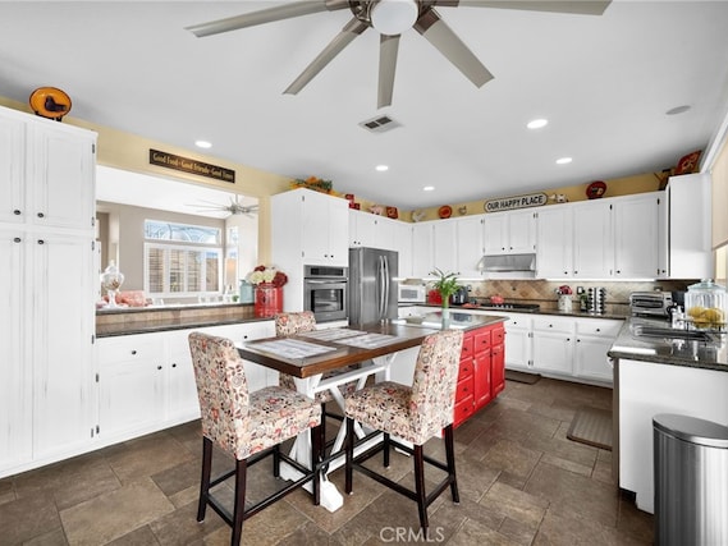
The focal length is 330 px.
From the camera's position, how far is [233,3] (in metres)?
1.67

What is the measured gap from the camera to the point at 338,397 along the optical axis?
229 centimetres

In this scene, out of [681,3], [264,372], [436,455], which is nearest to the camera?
[681,3]

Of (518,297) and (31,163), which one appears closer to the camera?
(31,163)

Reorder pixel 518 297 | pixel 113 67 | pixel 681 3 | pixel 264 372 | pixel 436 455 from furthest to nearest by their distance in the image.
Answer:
pixel 518 297 > pixel 264 372 > pixel 436 455 > pixel 113 67 > pixel 681 3

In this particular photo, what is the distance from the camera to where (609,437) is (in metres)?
2.96

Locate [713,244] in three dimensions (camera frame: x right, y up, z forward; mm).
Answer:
(3248, 263, 3305)

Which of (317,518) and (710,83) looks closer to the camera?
(317,518)

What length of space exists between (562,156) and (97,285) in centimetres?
466

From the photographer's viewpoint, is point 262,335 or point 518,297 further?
point 518,297

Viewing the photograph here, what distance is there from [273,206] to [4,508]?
3.39m

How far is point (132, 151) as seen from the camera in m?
3.05

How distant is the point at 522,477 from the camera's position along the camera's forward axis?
237 centimetres

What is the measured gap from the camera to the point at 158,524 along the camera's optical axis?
5.89 ft

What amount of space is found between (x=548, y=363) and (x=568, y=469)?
2418 millimetres

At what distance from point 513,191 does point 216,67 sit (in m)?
4.45

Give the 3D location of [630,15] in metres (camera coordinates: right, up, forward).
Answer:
(1.35, 1.31, 1.78)

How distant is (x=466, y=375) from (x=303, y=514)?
182 centimetres

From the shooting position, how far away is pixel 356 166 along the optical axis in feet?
13.3

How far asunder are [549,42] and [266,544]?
3131mm

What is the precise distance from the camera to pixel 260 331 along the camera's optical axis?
3.59 meters

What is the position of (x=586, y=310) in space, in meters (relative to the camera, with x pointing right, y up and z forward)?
(3.09, -0.52, 4.85)

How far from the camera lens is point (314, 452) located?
1.95m
